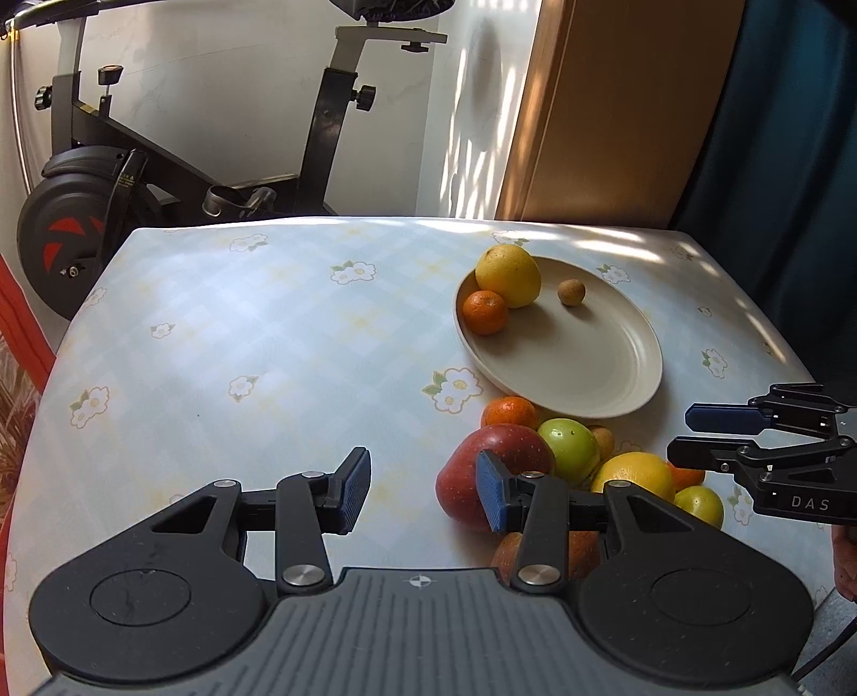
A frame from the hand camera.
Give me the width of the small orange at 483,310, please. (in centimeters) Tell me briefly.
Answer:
3.8cm wide.
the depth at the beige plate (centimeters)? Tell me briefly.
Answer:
Approximately 33.5cm.
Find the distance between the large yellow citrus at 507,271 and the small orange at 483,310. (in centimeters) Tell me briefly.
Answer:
Around 4.4cm, point to point.
